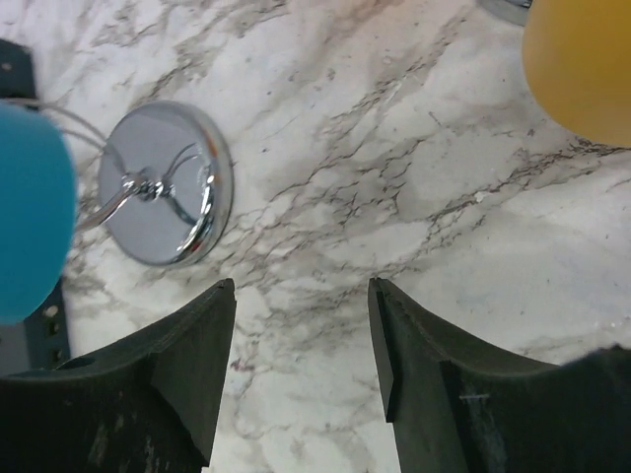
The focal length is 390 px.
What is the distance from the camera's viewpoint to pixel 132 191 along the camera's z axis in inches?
12.38

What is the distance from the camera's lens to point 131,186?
0.312 m

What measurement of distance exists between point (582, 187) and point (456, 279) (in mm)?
87

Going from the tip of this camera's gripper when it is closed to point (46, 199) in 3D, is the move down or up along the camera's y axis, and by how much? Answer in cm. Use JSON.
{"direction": "up", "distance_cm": 3.3}

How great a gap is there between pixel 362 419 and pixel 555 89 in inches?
9.44

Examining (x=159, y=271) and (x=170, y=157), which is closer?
(x=170, y=157)

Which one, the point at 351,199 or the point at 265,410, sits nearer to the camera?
the point at 351,199

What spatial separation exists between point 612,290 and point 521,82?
12.9 cm

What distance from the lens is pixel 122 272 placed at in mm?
385

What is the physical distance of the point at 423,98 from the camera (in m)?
0.249

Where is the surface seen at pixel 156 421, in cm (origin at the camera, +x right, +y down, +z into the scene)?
(-3.3, 3.7, 7.8)

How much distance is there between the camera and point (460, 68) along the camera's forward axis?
0.238m

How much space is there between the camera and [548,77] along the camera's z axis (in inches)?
5.38

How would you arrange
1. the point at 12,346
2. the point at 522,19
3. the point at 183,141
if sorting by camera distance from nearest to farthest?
1. the point at 522,19
2. the point at 183,141
3. the point at 12,346

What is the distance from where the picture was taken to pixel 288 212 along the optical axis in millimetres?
297

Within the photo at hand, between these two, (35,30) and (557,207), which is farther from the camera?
(35,30)

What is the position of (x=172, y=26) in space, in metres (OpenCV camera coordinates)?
(-0.130, -0.189, 0.339)

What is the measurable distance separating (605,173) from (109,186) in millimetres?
379

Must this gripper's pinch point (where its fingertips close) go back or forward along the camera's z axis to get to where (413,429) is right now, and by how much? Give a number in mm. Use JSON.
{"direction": "back", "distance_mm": 62}

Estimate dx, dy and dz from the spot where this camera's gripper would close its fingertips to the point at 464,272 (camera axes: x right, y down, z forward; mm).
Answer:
(98, 1, 95)

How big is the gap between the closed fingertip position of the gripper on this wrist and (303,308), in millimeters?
151

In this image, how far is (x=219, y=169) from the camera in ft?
1.016

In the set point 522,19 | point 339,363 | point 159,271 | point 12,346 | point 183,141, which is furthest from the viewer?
point 12,346

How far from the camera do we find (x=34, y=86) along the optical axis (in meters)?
0.427

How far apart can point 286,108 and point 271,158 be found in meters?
0.039

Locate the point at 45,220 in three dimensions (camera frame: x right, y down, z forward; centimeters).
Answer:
(-9.3, -0.6, 13.0)

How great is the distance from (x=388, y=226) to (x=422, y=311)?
6.25 inches
